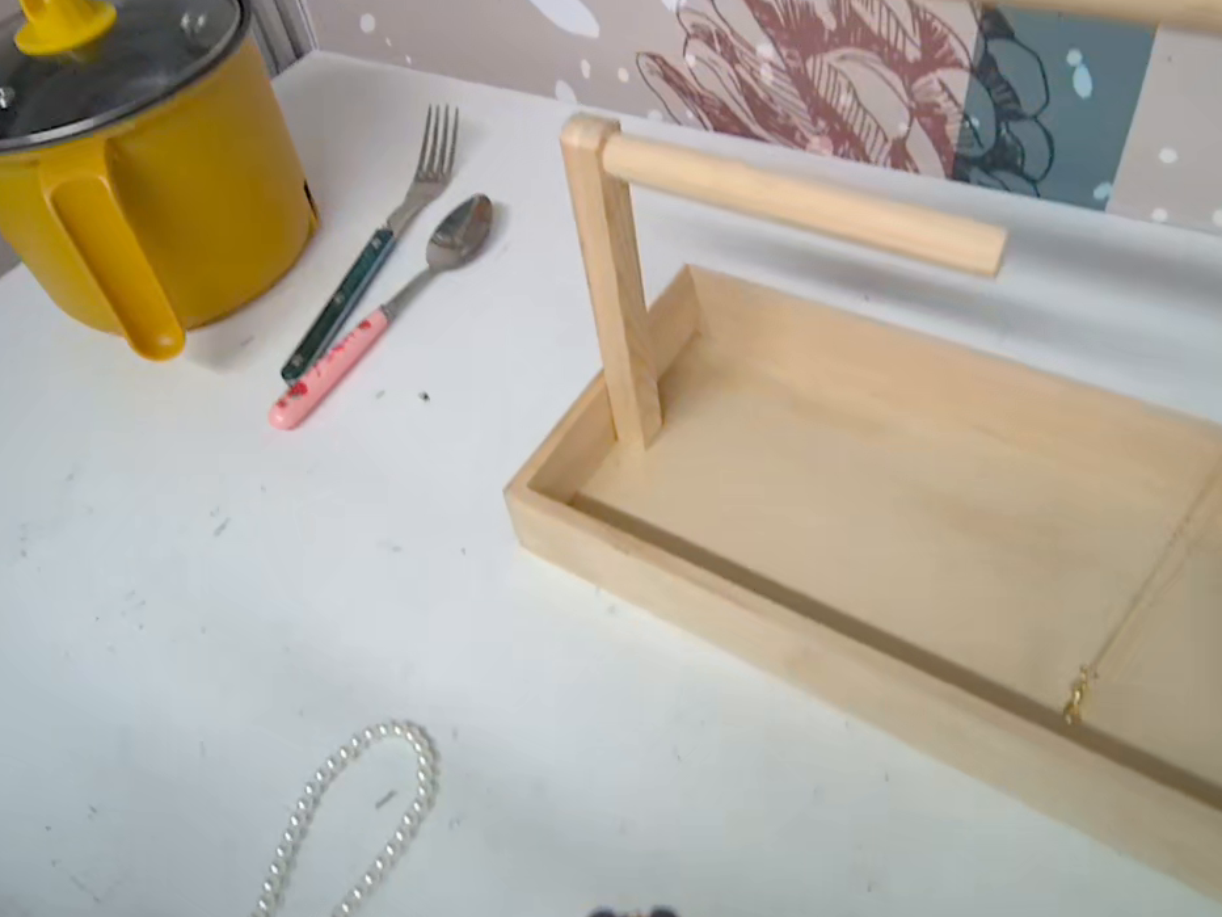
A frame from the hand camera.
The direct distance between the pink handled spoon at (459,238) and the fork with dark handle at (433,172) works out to 9 cm.
